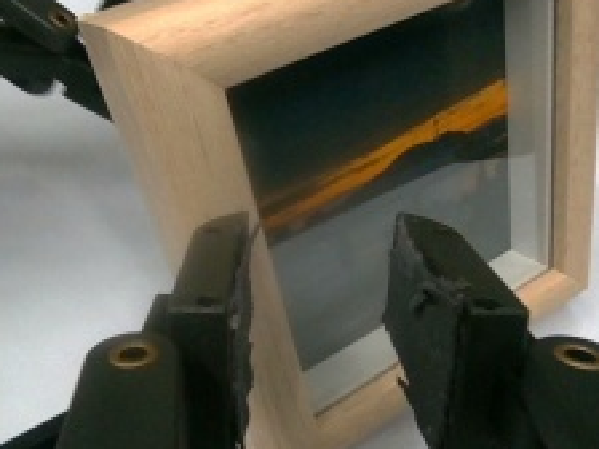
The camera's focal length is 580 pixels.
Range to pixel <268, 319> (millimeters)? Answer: 115 mm
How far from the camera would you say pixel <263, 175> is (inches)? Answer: 4.4 in
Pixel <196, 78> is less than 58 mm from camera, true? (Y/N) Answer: N
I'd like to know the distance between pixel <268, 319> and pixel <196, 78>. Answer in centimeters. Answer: 5.1 cm
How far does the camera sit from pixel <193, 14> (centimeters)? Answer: 8.4 cm
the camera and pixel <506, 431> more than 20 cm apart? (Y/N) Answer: N
